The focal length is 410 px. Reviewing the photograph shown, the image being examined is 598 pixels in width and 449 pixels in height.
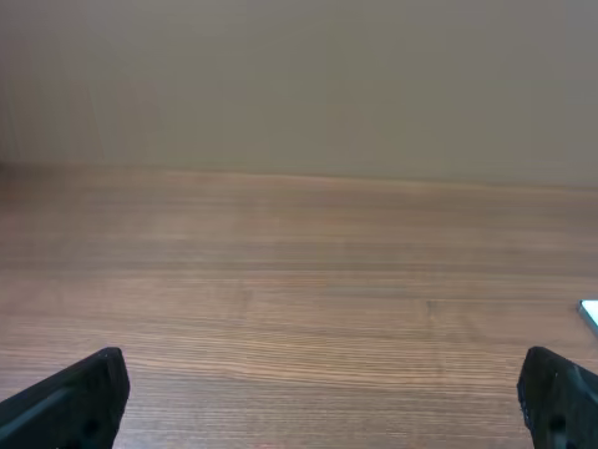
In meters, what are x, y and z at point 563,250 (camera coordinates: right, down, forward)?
(0.311, 0.030, 0.451)

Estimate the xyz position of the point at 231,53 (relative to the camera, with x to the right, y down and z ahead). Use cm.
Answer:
(-9.2, -23.5, 56.1)

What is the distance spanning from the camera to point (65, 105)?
0.62m

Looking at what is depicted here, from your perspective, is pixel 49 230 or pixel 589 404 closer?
pixel 589 404

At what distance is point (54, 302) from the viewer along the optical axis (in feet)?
1.25

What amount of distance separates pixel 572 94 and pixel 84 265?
653 millimetres

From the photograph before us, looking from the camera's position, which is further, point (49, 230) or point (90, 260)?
point (49, 230)

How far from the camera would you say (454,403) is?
279 mm

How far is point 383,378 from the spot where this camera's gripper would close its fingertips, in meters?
0.23

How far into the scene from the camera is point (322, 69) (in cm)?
55.8

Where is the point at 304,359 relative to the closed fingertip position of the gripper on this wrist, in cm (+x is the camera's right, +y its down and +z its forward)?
(-0.1, 7.2, 22.3)

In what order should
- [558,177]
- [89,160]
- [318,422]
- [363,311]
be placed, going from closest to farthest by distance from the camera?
[318,422]
[363,311]
[558,177]
[89,160]

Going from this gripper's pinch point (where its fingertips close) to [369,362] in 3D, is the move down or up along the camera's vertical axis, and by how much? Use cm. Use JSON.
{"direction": "down", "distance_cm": 7.4}

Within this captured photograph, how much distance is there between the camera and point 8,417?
64 millimetres

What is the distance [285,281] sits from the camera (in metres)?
0.41

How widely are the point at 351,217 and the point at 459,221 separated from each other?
0.458 ft

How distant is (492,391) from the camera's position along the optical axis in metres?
0.29

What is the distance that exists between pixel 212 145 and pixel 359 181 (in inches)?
9.16

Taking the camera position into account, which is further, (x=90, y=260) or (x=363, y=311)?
(x=90, y=260)

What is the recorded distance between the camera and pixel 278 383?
298mm

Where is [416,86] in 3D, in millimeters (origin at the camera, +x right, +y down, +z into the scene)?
(165, -193, 555)

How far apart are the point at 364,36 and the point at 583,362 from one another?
448mm

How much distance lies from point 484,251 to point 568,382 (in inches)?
16.04

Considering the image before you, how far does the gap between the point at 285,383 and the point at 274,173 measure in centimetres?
39.7

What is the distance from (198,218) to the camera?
20.36 inches

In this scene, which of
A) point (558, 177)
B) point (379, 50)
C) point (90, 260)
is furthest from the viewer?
point (558, 177)

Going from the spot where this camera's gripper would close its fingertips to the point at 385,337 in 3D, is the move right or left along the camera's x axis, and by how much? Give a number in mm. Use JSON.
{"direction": "right", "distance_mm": 67}
